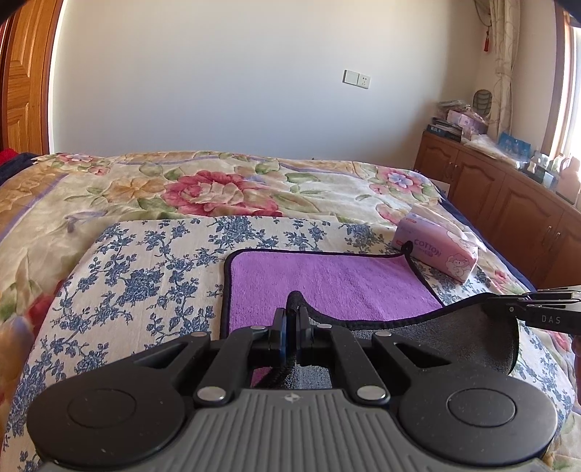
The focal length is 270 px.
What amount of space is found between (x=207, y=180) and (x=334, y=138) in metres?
1.121

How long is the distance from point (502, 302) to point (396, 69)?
5.471 ft

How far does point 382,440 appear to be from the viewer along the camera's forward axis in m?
0.043

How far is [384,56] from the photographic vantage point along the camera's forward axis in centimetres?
124.6

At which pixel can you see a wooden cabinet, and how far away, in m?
(508, 196), 0.963 m

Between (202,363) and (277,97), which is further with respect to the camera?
(277,97)

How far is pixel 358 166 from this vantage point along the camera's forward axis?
87.0 centimetres

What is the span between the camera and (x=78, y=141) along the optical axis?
3.759 feet

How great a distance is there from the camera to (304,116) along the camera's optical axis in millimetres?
1407

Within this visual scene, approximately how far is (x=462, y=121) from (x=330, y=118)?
0.833 meters

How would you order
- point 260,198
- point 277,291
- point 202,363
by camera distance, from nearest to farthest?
point 202,363 → point 277,291 → point 260,198

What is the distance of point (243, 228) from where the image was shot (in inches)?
16.49

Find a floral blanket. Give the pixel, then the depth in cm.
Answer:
(218, 189), 59.3 cm

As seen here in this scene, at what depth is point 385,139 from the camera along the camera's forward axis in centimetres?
156.4

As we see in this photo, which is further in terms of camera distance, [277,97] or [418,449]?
[277,97]

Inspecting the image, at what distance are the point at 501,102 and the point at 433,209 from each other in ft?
3.888

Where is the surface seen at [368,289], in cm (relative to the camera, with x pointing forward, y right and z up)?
(32.7, 9.3, -4.8)

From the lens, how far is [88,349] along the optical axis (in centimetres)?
18.1

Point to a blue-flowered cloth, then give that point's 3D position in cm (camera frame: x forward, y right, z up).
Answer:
[153,269], at (29.8, -17.1, -2.1)

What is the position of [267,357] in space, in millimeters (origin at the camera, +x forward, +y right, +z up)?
(94, -9, -39)
